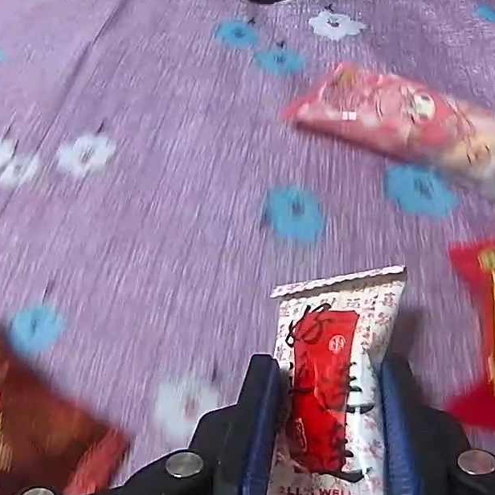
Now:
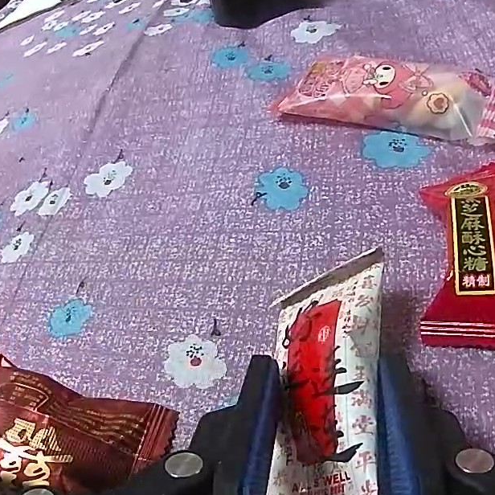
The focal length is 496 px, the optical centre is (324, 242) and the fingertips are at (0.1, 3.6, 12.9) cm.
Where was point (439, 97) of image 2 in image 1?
[480, 147]
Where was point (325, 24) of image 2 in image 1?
[349, 20]
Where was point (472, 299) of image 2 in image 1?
out of view
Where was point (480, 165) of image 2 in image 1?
out of view
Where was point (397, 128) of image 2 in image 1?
[425, 167]
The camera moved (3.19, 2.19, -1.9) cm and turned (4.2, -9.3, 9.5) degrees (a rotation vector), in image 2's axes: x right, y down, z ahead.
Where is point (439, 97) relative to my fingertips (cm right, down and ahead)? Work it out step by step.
In image 1: (480, 147)
Lens distortion: small
With the camera's turn undone = (480, 147) rotated by (-4.2, 9.3, -9.5) degrees = (555, 147)
Shift in x = 555 - 439 = 116 px
Pixels from centre = 555 - 324 = 231 px
Depth = (focal length * move right - pixels from centre * move ahead) / shift = (496 * 3.19 - 231 * (-1.9)) / 116 = (1582.24 - (-438.9)) / 116 = 2021.14 / 116 = 17.4 cm
Right of the camera ≈ 4.2 cm
Down from the camera ≈ -5.3 cm
Offset = (right, down, depth) - fingertips = (4.2, -5.3, 17.4) - (0.1, 3.6, 12.9) = (4.1, -8.9, 4.5) cm
Between the fingers? no
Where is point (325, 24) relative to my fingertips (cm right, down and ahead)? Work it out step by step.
In image 1: (349, 20)
Lens distortion: large, but it has little effect on this depth
With the camera's turn undone = (349, 20) rotated by (-4.2, 9.3, -9.5) degrees = (395, 52)
Shift in x = 395 - 325 = 70 px
Pixels from centre = 395 - 324 = 71 px
Depth = (focal length * move right - pixels from centre * move ahead) / shift = (496 * 3.19 - 71 * (-1.9)) / 70 = (1582.24 - (-134.9)) / 70 = 1717.14 / 70 = 24.5 cm
Right of the camera ≈ 0.1 cm
Down from the camera ≈ -11.6 cm
Offset = (right, down, depth) - fingertips = (0.1, -11.6, 24.5) - (0.1, 3.6, 12.9) = (0.0, -15.2, 11.6) cm
Between the fingers? no
